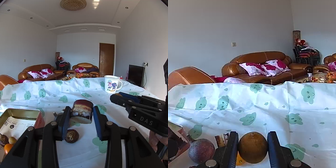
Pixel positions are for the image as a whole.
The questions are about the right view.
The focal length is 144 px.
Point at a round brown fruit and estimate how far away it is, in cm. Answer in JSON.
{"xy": [252, 151], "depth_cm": 10.8}
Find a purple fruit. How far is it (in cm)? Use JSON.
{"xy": [200, 151], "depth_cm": 21.5}
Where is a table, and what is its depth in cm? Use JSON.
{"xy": [331, 148], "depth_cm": 23.3}
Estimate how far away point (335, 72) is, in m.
2.121
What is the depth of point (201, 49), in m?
2.531
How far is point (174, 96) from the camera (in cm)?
54.9
